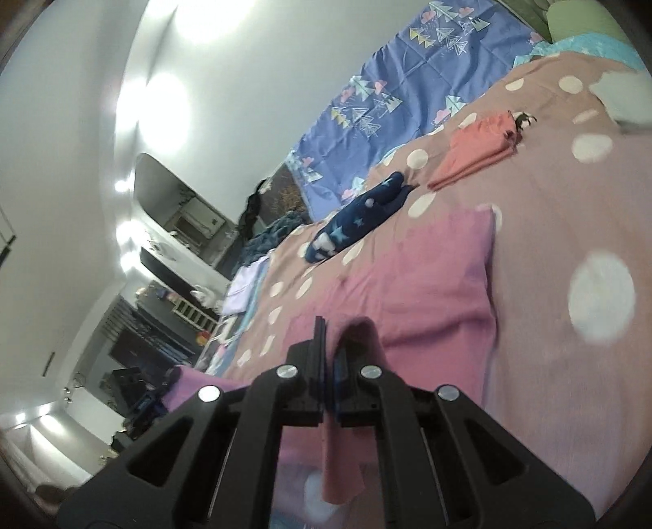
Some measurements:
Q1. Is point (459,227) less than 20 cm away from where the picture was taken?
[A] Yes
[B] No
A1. B

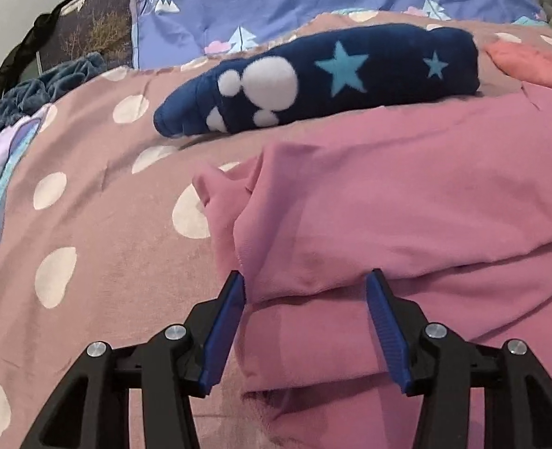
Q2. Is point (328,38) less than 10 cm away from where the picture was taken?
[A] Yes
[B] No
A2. B

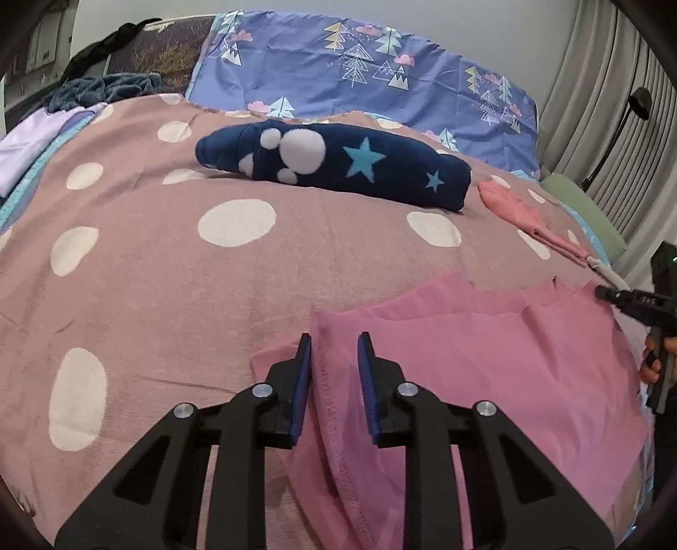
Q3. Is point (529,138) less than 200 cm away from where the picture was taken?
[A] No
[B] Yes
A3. B

